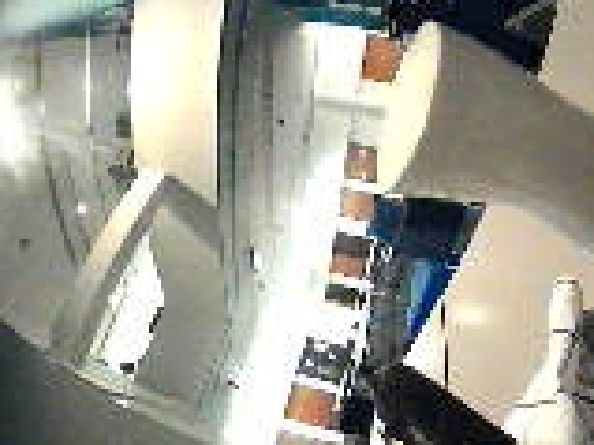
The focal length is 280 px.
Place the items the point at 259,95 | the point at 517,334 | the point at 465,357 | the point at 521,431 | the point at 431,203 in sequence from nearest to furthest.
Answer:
1. the point at 521,431
2. the point at 517,334
3. the point at 465,357
4. the point at 431,203
5. the point at 259,95

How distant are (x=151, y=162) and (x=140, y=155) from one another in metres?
0.24

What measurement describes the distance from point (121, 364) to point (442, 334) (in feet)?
18.77

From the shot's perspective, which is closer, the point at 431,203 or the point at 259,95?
the point at 431,203

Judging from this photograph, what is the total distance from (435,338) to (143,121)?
178.61 inches

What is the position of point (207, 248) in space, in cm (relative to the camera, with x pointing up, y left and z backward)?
(-34.8, 133.0, -417.2)

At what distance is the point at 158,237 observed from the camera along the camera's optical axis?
4.37m

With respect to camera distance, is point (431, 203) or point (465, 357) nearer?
point (465, 357)

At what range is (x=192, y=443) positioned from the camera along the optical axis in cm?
173.0

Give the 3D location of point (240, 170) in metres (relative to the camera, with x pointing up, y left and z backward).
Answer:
(0.819, 0.863, -4.460)

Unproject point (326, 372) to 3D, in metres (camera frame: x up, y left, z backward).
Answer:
(-3.089, -0.569, -5.332)

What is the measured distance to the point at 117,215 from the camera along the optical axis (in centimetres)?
371.4

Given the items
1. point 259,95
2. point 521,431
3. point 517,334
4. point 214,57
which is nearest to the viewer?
point 521,431

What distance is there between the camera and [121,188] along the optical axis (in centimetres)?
479.2

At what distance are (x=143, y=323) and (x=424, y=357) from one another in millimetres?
5507

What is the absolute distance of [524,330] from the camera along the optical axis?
0.31 metres

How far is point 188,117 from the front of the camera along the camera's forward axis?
371.6 cm

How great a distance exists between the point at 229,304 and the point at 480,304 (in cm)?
456.5

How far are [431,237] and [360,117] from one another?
4637 mm

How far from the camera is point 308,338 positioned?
5809 mm

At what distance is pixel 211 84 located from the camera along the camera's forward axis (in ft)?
11.35

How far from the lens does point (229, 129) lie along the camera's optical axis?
4004 mm

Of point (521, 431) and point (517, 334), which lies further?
point (517, 334)
